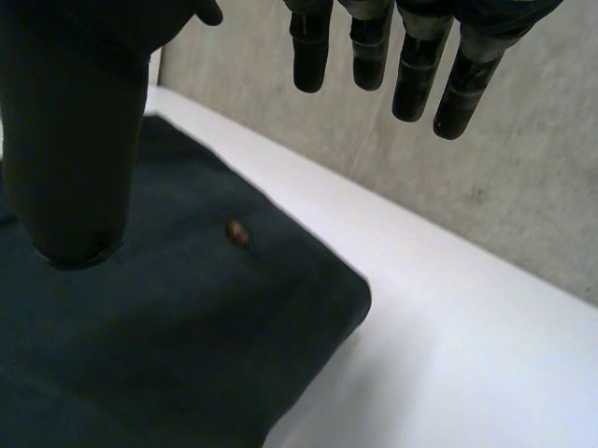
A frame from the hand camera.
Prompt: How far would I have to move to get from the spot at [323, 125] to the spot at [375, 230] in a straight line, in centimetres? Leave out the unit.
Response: 28

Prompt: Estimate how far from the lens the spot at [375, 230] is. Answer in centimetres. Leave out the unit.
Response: 50

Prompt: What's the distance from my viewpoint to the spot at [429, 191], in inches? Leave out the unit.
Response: 24

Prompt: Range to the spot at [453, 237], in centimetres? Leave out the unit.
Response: 58

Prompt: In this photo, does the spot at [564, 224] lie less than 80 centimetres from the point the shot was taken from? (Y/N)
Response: Y

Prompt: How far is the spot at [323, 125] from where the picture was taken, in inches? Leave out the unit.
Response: 27

